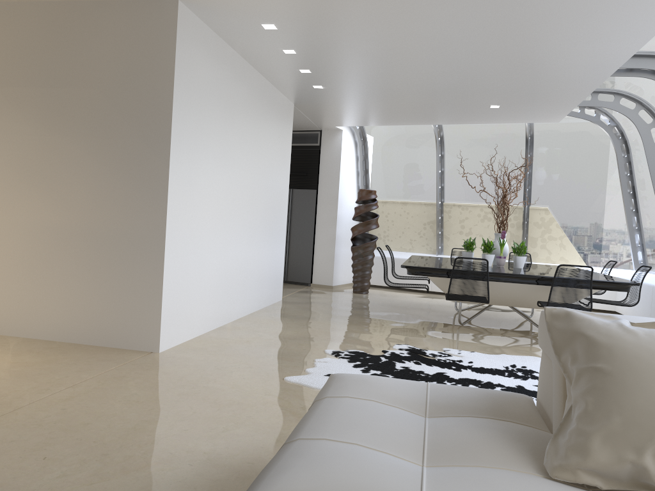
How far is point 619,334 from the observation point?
1677 millimetres

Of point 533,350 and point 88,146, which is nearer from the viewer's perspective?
point 88,146

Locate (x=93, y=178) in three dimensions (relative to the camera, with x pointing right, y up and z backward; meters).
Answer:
(-1.98, 0.57, -4.79)

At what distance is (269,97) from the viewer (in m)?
7.17

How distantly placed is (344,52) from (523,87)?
2.29 metres

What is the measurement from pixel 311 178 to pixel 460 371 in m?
6.46

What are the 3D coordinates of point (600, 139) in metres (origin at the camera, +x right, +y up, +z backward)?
(4.48, 1.74, -9.31)

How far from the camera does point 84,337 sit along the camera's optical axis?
484 cm

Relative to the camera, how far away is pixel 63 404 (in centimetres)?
332

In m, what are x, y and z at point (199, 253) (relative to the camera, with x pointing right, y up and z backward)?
(-1.21, -0.08, -5.38)

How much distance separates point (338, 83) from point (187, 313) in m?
3.47

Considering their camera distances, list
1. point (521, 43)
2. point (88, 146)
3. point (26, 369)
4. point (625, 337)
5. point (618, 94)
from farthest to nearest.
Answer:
1. point (618, 94)
2. point (521, 43)
3. point (88, 146)
4. point (26, 369)
5. point (625, 337)

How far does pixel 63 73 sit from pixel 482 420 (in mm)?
4470

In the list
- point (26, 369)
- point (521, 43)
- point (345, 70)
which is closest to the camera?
point (26, 369)

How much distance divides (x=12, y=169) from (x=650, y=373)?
506 cm

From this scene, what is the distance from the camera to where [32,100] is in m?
4.88

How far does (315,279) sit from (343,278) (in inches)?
22.9

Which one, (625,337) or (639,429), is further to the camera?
(625,337)

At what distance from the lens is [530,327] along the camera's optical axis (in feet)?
24.1

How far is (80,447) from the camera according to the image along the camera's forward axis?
2733mm

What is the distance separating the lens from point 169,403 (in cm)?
345

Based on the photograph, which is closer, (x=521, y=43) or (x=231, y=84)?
(x=521, y=43)

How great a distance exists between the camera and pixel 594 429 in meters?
1.56
